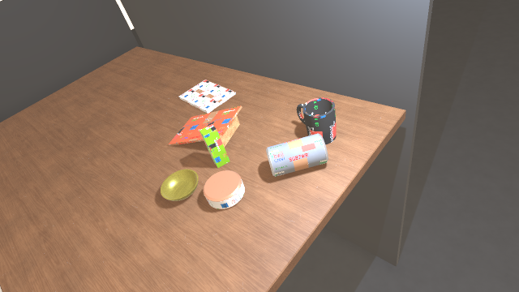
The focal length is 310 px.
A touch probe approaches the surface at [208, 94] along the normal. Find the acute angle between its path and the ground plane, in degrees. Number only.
90
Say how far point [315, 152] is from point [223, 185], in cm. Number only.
20
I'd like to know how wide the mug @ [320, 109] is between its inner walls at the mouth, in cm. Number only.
6
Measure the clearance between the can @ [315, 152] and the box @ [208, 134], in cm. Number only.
10
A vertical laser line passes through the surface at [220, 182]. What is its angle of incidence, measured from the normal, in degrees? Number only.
0
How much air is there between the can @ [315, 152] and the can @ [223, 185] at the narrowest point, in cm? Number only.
7
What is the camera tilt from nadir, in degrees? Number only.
50
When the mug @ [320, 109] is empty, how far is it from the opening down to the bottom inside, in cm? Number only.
8
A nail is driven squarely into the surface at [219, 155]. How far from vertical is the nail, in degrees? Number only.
90
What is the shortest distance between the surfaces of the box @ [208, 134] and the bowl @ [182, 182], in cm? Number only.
5
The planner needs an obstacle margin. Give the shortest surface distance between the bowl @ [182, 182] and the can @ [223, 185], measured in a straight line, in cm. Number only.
2
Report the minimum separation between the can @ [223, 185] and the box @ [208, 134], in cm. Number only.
5
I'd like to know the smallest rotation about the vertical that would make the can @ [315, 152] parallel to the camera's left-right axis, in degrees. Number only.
8
